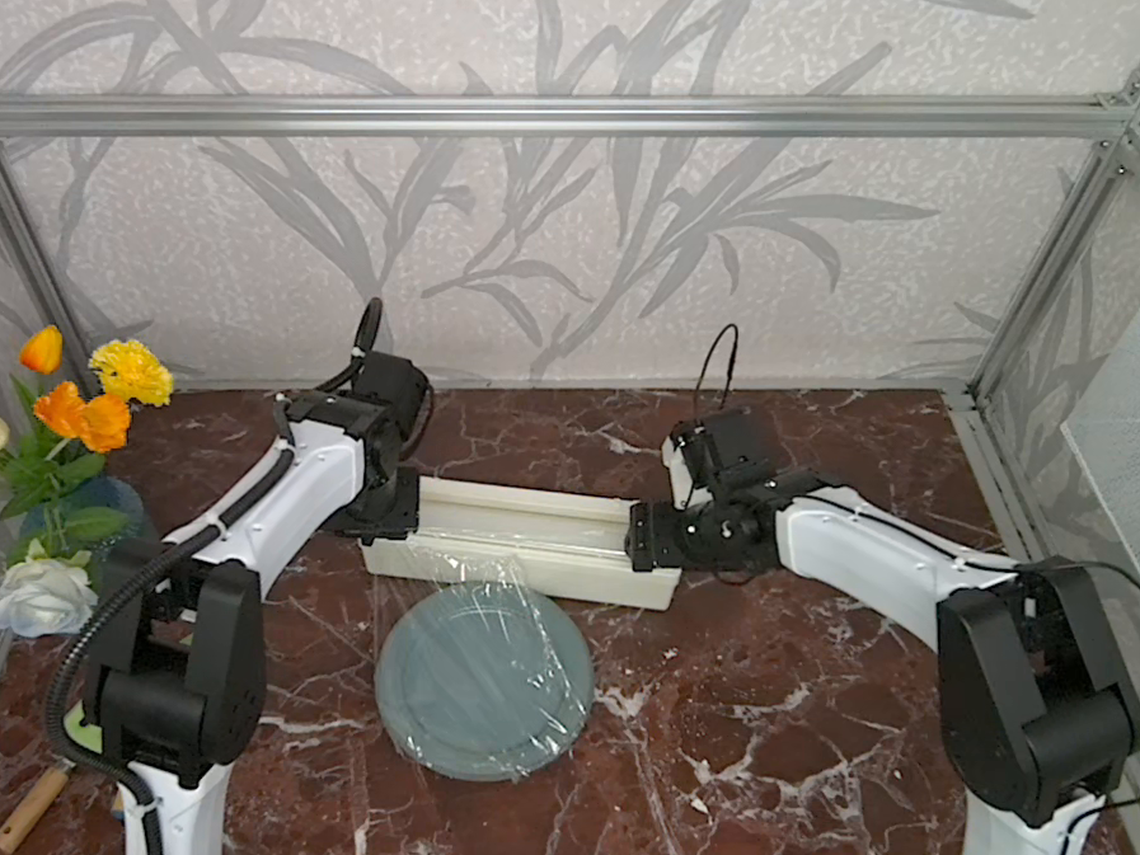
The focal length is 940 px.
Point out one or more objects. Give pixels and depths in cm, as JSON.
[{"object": "flower bouquet in glass vase", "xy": [54, 475], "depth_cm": 85.4}, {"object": "green garden fork wooden handle", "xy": [42, 793], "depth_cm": 86.8}]
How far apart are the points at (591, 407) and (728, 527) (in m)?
0.494
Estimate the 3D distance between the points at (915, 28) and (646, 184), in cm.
30.1
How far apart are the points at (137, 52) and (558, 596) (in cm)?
69.8
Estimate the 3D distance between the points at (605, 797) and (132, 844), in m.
0.451
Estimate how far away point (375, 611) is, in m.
1.015
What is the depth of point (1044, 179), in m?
1.043
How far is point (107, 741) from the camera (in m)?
0.569
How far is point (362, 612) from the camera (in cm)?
102.0
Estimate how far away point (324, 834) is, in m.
0.868
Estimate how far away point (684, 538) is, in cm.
87.3
